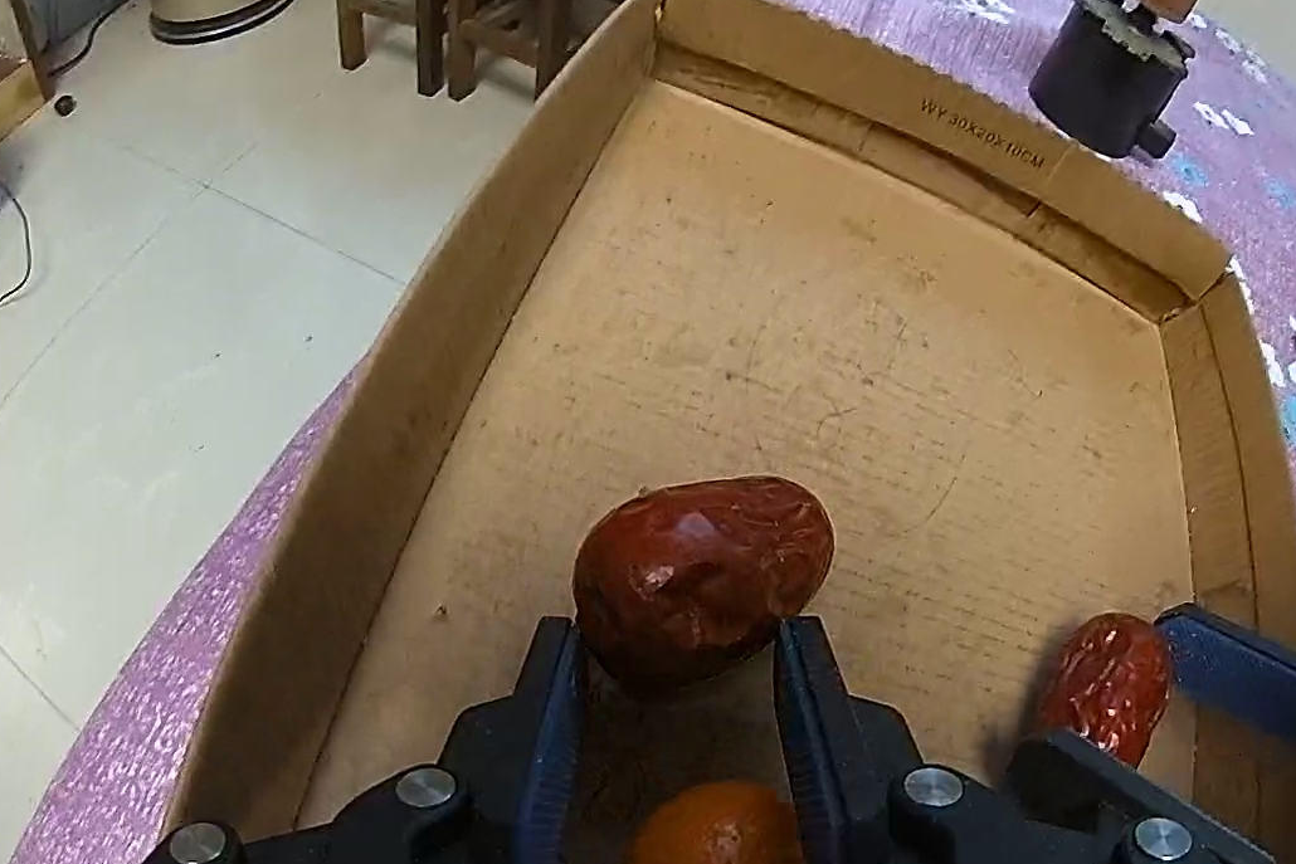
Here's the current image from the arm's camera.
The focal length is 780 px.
in the photo, does the cardboard box at column 982, row 151 have to go down or up to get to the red date?
Answer:
down
hey, quick one: if someone slid the red date over to the cardboard box at column 982, row 151, would it be getting closer to the camera or farther from it?
Answer:
farther
From the viewpoint of the camera, is the red date to the right or left of the cardboard box at column 982, row 151?
Answer:
left
Is the red date more than 13 mm in width? (Y/N)
Answer:
Y
